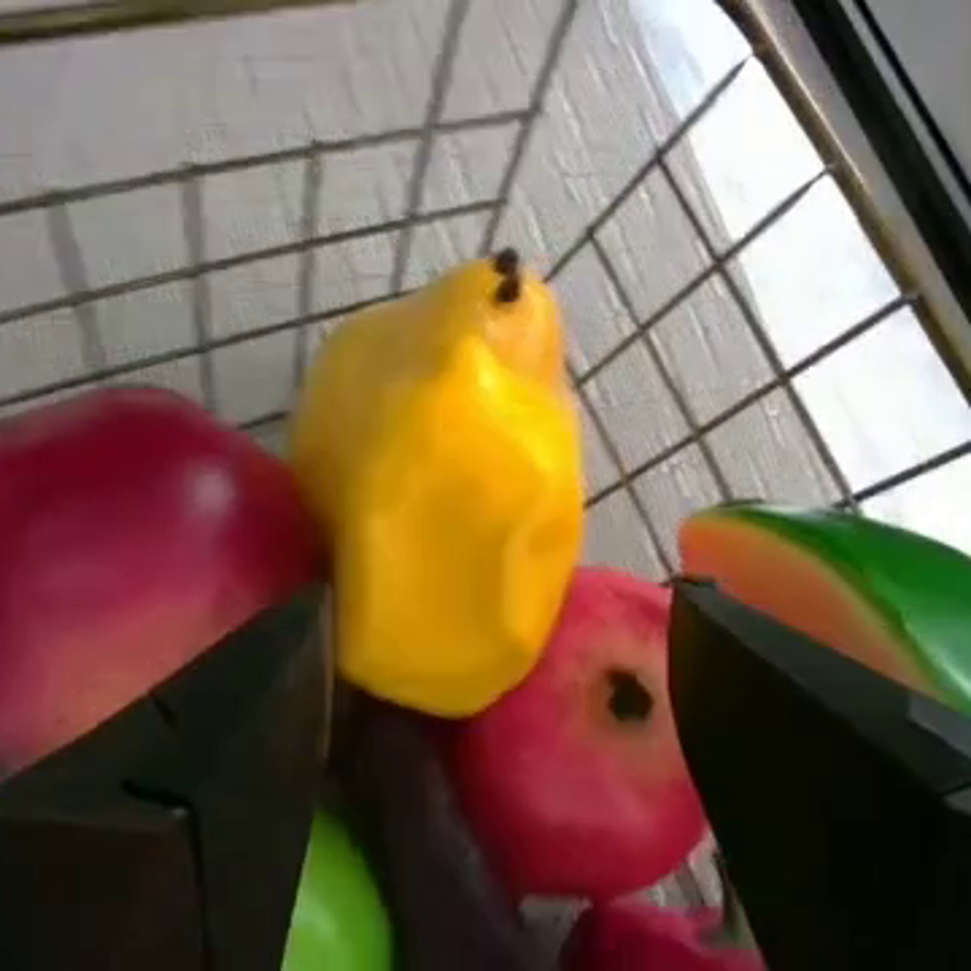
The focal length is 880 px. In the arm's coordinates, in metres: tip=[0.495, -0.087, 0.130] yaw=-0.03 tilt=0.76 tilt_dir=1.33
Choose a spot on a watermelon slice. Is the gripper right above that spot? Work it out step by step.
Watermelon slice: pixel (931, 662)
Where the gripper would land: (448, 683)
Error right in the picture ≈ 0.063 m
Error up in the picture ≈ -0.001 m
Picture right, in the arm's axes = (cos(yaw), sin(yaw)) = (cos(-0.03), sin(-0.03)) = (1.000, -0.030)
Picture up, in the arm's axes = (-sin(yaw), cos(yaw)) = (0.030, 1.000)
Move = error right × picture right + error up × picture up = 0.063 × (1.000, -0.030) + (-0.001) × (0.030, 1.000) = (0.063, -0.003) m
New position = tip + move = (0.495, -0.087) + (0.063, -0.003) = (0.558, -0.090) m
Distance to move = √(0.063² + (-0.003)²) = 0.063 m
Lined up (within 0.02 m)? 0.063 ≥ 0.02, so no
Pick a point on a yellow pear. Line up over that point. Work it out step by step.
Yellow pear: pixel (449, 486)
Where the gripper would land: (448, 683)
Error right in the picture ≈ -0.004 m
Error up in the picture ≈ 0.028 m
Picture right, in the arm's axes = (cos(yaw), sin(yaw)) = (cos(-0.03), sin(-0.03)) = (1.000, -0.030)
Picture up, in the arm's axes = (-sin(yaw), cos(yaw)) = (0.030, 1.000)
Move = error right × picture right + error up × picture up = -0.004 × (1.000, -0.030) + 0.028 × (0.030, 1.000) = (-0.003, 0.028) m
New position = tip + move = (0.495, -0.087) + (-0.003, 0.028) = (0.492, -0.059) m
Distance to move = √((-0.003)² + 0.028²) = 0.028 m
Lined up already (within 0.02 m)? 0.028 ≥ 0.02, so no
